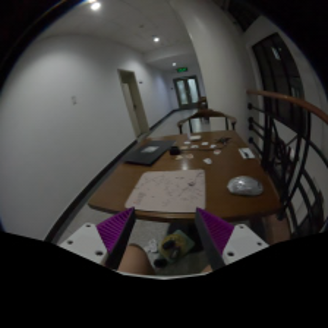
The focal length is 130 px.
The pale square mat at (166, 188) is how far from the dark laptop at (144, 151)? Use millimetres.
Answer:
around 380 millimetres
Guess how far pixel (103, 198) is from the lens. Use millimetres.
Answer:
around 473 millimetres
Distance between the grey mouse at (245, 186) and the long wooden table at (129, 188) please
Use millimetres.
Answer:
around 425 millimetres
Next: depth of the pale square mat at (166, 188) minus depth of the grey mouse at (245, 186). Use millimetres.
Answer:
around 125 millimetres
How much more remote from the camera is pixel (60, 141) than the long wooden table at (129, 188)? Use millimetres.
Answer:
around 855 millimetres
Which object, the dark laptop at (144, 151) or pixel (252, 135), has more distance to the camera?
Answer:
pixel (252, 135)
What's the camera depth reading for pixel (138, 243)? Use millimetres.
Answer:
around 1037 millimetres
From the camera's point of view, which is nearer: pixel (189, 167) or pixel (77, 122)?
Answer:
pixel (189, 167)
